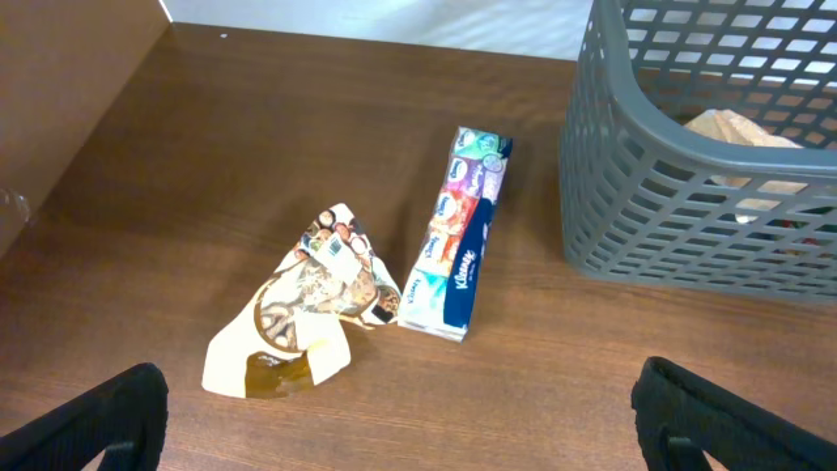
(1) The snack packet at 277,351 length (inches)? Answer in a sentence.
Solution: The span of the snack packet at 277,351 along its longest direction is 8 inches.
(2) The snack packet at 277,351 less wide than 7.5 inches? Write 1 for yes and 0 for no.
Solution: 1
